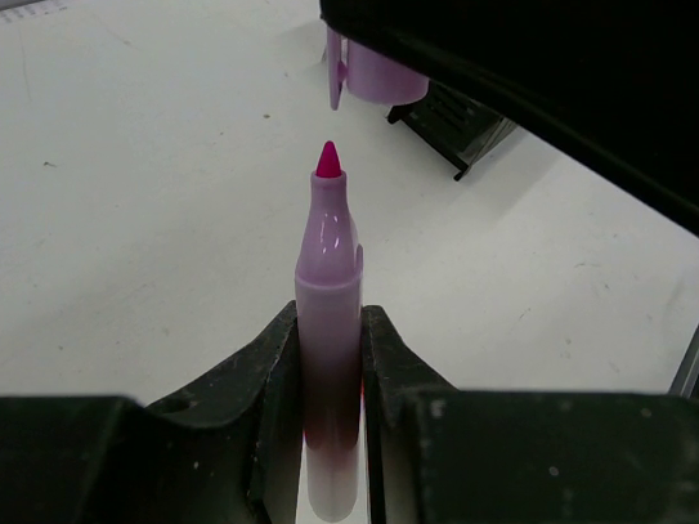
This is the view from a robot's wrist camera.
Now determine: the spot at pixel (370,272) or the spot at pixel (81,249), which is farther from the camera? spot at pixel (370,272)
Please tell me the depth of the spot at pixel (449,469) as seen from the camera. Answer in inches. 1.3
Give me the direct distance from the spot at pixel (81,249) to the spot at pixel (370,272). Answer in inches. 9.4
